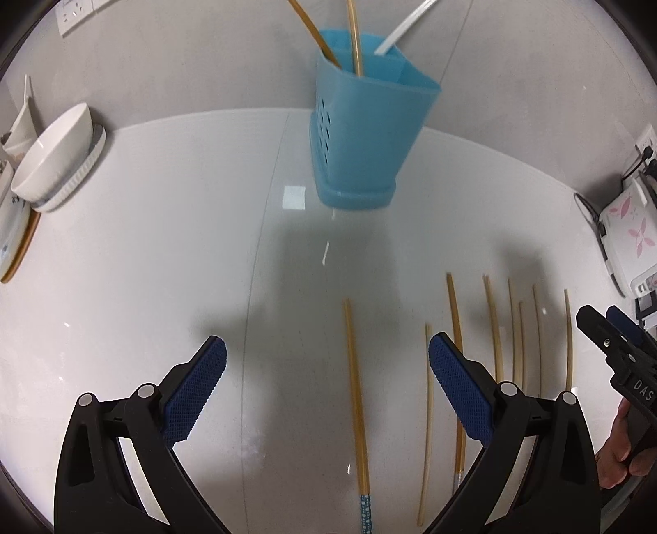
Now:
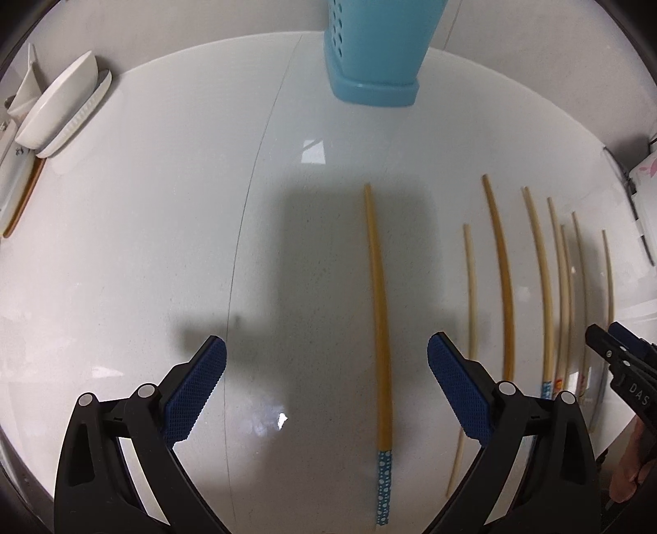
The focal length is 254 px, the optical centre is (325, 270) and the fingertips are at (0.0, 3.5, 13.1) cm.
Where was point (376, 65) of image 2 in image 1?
[357, 176]
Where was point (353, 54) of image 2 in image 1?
[337, 167]
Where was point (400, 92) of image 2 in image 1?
[377, 198]
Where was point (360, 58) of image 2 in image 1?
[343, 170]
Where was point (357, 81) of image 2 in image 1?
[339, 190]
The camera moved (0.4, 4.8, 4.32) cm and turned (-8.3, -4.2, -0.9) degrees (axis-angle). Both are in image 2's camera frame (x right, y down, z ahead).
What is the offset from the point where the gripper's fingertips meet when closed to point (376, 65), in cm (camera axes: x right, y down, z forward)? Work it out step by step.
Match in image 1: (357, 176)
Lens distortion: too large to triangulate
Depth by eye ≈ 14.0 cm
Right of the camera ≈ 3.8 cm
Down from the camera ≈ -15.2 cm
From the fingertips = (right, down, depth) - fingertips = (3.8, -15.2, 14.0) - (0.0, 3.5, 13.1) = (3.8, -18.7, 0.9) cm
Between the fingers? no
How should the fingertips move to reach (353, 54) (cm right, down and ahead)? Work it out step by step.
Match in image 1: (337, 167)
Lens distortion: too large to triangulate
Depth by eye ≈ 13.6 cm
Right of the camera ≈ 2.1 cm
Down from the camera ≈ -16.1 cm
From the fingertips = (right, down, depth) - fingertips = (2.1, -16.1, 13.6) - (0.0, 3.5, 13.1) = (2.1, -19.6, 0.5) cm
Between the fingers? no
